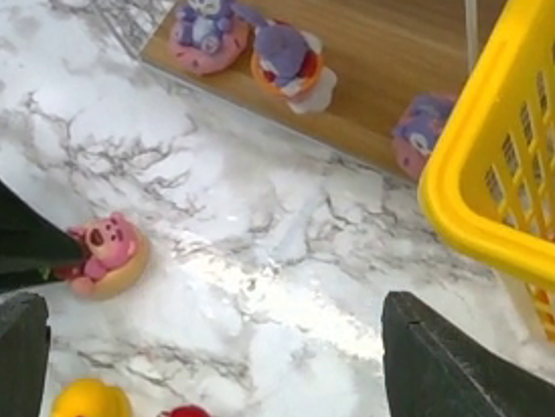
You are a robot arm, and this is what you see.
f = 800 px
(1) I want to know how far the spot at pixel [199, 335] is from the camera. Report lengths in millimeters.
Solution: 536 millimeters
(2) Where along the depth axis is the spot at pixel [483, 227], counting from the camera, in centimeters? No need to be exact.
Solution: 26 centimeters
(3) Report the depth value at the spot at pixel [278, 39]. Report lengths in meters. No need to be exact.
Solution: 0.50 meters
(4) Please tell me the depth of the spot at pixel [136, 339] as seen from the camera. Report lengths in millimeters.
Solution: 547 millimeters
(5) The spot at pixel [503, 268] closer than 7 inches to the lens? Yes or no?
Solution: no
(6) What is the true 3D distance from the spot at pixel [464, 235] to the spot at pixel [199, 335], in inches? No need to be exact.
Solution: 12 inches
